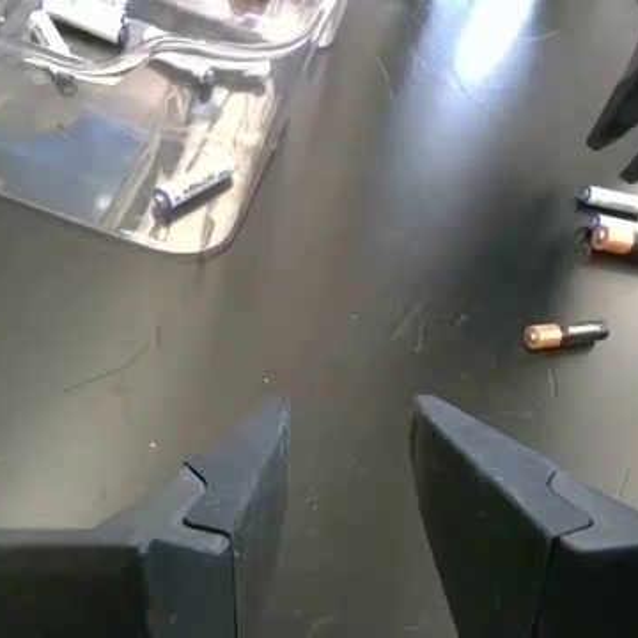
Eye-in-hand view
Vertical direction in the photo, the silvery-white battery at (x=599, y=197) to the dark copper-ended battery at (x=548, y=335): down.
With respect to the white battery at (x=174, y=194), the silvery-white battery at (x=599, y=197) is positioned to the right in the frame.
If the robot picked up the dark copper-ended battery at (x=548, y=335), it would carry it to the white battery at (x=174, y=194) by moving it to the left in the frame.
The way the dark copper-ended battery at (x=548, y=335) must go, vertically in the frame, to land at the white battery at (x=174, y=194) is up.
